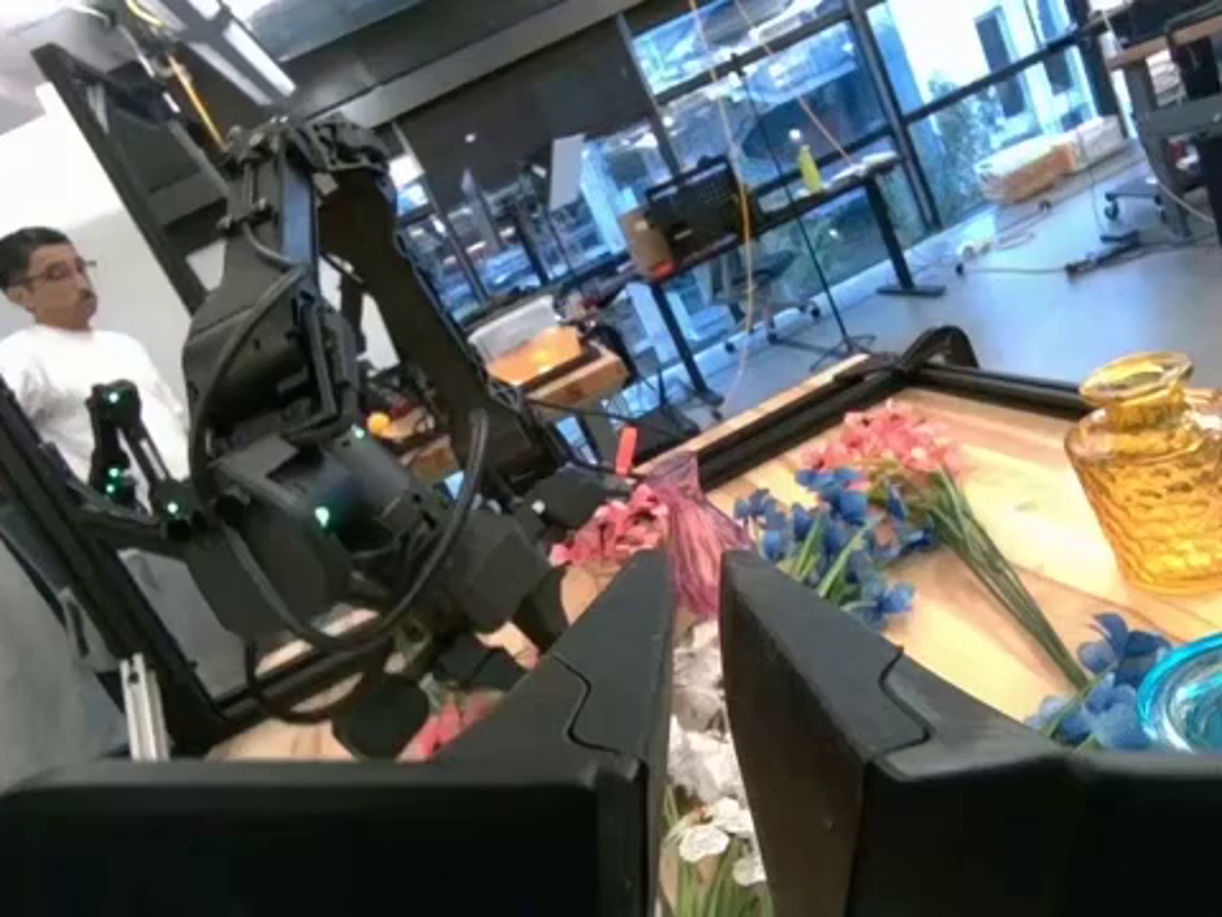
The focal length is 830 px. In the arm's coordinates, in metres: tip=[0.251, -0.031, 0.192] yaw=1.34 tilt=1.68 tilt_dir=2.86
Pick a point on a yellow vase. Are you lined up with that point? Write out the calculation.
Yellow vase: pixel (1159, 449)
Spot straight below the gripper: below the picture
Error right in the picture ~ 0.180 m
Error up in the picture ~ 0.241 m
Picture right, in the arm's axes = (cos(yaw), sin(yaw)) = (cos(1.34), sin(1.34)) = (0.229, 0.973)
Picture up, in the arm's axes = (-sin(yaw), cos(yaw)) = (-0.973, 0.229)
Move = error right * picture right + error up * picture up = 0.180 * (0.229, 0.973) + 0.241 * (-0.973, 0.229) = (-0.193, 0.230) m
New position = tip + move = (0.251, -0.031) + (-0.193, 0.230) = (0.058, 0.199) m
Distance to move = sqrt((-0.193)**2 + 0.230**2) = 0.300 m
Lined up (within 0.02 m)? 0.300 >= 0.02, so no
